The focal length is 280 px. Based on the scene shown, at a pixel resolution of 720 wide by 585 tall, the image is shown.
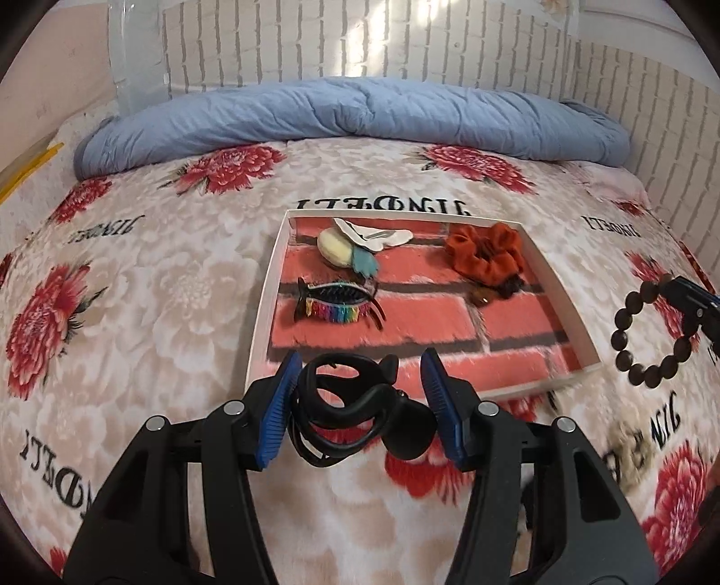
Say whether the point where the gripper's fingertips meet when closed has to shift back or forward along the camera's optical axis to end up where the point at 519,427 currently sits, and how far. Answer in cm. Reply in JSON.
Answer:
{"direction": "back", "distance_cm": 7.0}

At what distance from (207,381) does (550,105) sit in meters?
1.113

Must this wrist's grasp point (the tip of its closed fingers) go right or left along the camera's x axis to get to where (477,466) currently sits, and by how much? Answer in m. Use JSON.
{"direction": "right", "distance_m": 0.032}

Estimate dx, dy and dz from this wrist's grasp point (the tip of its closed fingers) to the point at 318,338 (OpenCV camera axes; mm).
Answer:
(-37, 11, 114)

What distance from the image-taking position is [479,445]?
6.2 cm

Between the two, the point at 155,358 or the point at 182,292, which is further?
the point at 182,292

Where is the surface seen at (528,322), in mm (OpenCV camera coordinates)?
(187, 41, 268)

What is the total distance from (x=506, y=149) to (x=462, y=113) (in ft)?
0.543

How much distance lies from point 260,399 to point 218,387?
16.3 centimetres

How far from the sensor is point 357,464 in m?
0.173

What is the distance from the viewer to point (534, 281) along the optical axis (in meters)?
0.315

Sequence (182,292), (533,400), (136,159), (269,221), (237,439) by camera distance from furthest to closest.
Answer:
(136,159) > (269,221) > (182,292) > (533,400) > (237,439)

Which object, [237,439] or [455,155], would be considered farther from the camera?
[455,155]

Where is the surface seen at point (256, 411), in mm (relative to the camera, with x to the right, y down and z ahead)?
(-31, 37, 72)

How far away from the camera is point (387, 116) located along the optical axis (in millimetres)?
607

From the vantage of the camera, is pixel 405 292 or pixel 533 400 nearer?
pixel 533 400

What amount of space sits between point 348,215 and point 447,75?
98.9cm

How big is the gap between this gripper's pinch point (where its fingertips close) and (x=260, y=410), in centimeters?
6.5

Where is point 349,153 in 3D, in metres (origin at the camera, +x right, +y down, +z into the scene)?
(-0.023, -0.294, 0.566)

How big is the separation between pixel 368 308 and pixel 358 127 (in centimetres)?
55.6

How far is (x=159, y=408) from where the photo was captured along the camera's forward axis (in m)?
0.179

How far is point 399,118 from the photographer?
0.609 m

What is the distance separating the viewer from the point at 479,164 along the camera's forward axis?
0.578 metres

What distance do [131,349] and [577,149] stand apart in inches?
44.24

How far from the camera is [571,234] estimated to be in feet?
1.304

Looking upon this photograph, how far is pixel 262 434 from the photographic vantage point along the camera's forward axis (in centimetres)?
6.6

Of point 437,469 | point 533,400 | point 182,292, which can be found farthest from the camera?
point 182,292
